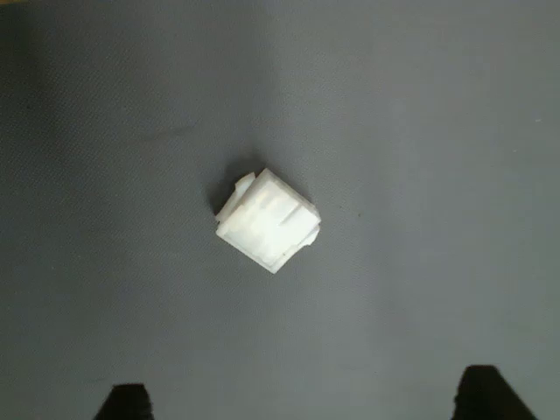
- Where in the image can you see the white terminal? If it isn't there, say absent.
- column 267, row 220
